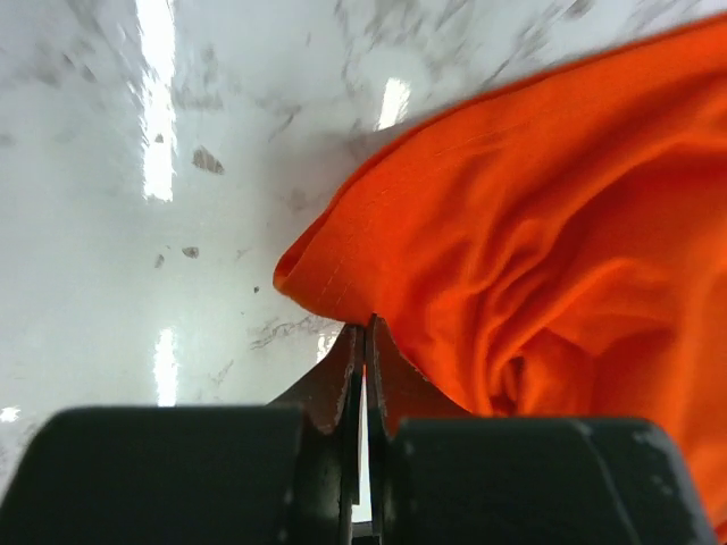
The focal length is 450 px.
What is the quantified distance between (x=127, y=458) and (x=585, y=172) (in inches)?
6.66

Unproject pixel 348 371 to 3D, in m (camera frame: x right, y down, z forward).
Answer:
(-0.005, 0.021, 0.098)

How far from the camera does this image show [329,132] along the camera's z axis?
0.471 feet

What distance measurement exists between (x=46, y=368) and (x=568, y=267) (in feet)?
0.675

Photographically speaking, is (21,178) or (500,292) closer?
(21,178)

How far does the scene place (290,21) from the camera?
0.125m

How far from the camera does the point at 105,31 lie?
117 mm

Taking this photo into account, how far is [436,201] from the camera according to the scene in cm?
16.1

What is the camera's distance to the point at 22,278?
0.486ft

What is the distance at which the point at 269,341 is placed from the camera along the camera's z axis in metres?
0.184

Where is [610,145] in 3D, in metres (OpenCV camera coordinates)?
(0.087, -0.046, 0.159)

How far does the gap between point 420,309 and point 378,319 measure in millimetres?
34

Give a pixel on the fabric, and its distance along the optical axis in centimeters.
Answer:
(534,240), 17.0 centimeters

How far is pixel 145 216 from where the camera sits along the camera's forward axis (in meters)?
0.146

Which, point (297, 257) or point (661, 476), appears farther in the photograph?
point (297, 257)

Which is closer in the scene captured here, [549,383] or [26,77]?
[26,77]

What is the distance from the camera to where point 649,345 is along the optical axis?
0.583ft

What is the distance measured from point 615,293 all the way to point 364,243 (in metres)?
0.102
